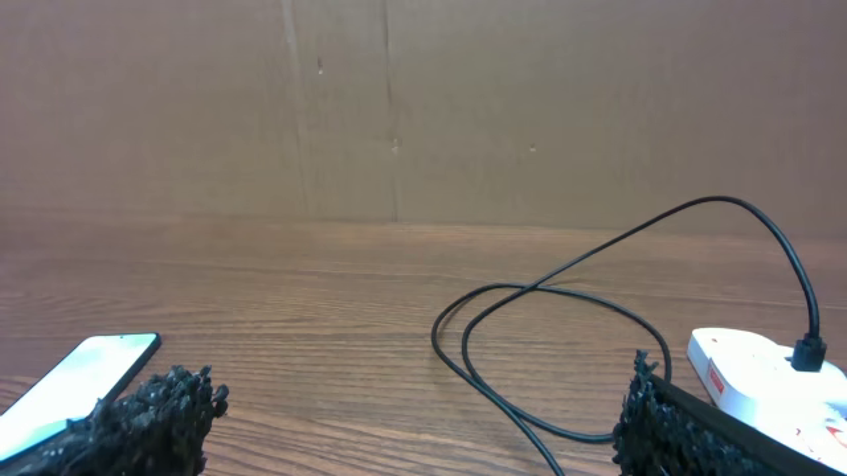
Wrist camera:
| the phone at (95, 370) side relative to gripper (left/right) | Left. |
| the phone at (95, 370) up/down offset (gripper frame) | Down: 19.1 cm. |
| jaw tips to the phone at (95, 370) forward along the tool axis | 21.6 cm. |
